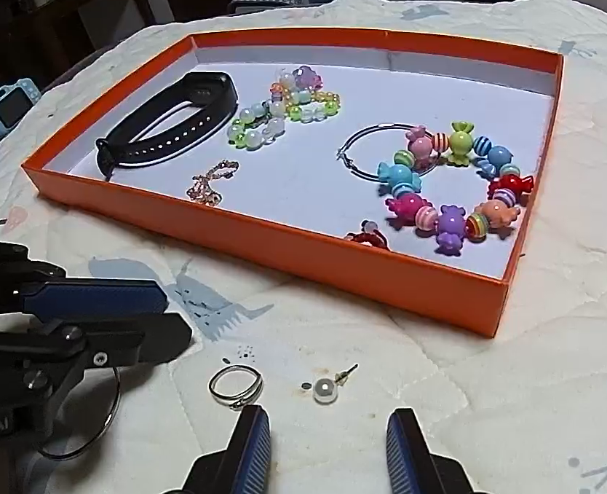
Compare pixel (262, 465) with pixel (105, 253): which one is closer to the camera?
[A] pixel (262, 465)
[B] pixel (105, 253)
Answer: [A] pixel (262, 465)
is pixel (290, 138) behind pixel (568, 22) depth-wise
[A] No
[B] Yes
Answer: [A] No
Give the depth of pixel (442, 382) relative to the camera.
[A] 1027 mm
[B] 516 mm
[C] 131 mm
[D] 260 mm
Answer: [C] 131 mm
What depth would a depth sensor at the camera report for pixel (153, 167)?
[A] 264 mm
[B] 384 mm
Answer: [A] 264 mm
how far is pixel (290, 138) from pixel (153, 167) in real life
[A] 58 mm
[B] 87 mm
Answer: [B] 87 mm
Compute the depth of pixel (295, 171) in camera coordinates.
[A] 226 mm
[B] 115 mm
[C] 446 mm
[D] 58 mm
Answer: [A] 226 mm
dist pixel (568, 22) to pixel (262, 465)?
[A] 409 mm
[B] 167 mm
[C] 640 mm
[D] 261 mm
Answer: [A] 409 mm
